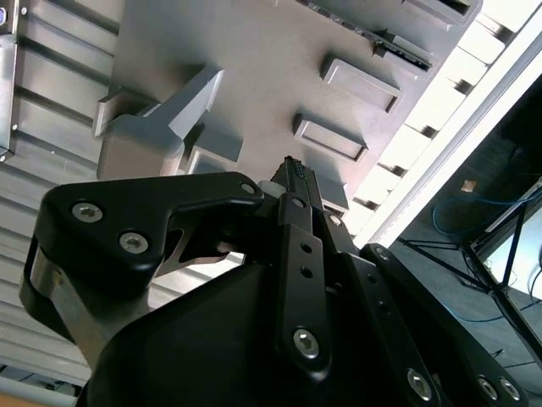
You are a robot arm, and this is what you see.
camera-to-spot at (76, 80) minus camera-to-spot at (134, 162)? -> 5.0 inches
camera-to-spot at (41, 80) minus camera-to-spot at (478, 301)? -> -48.9 inches
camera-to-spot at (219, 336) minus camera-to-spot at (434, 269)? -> -53.1 inches
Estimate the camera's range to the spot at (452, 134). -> 10.5 inches
